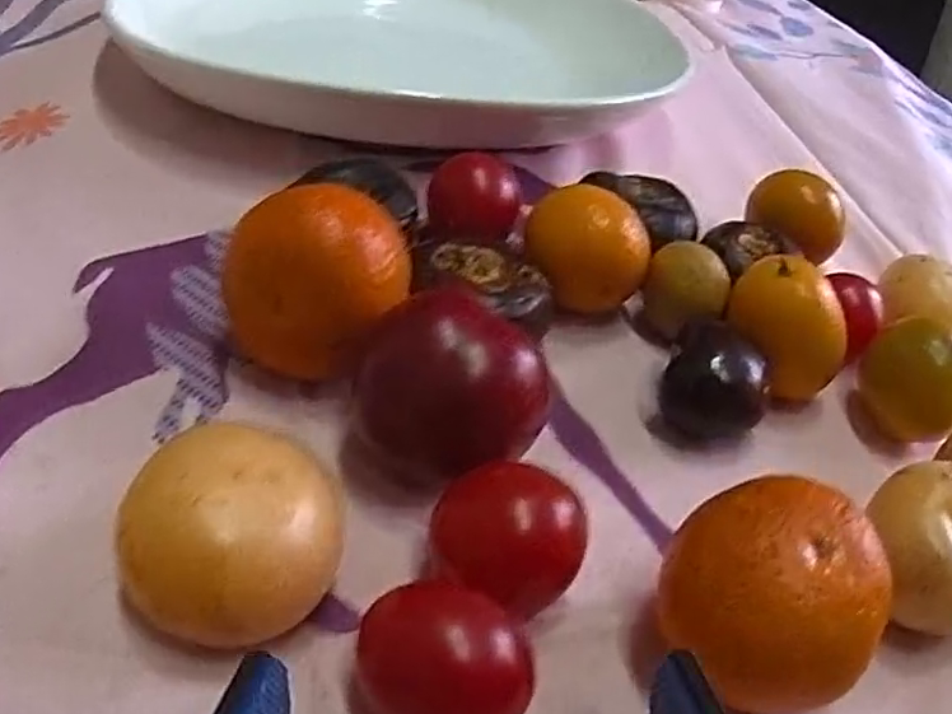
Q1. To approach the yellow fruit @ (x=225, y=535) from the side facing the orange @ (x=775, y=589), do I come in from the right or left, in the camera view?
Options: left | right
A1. right

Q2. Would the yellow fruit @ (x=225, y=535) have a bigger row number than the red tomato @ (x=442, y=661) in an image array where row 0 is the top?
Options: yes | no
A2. no

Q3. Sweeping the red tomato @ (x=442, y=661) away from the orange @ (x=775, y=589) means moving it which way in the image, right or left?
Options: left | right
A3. left

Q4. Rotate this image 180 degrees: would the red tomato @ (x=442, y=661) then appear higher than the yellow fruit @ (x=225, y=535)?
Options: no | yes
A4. yes

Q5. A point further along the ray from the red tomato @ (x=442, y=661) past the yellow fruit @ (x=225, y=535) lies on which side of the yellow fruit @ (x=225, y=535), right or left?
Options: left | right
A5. left

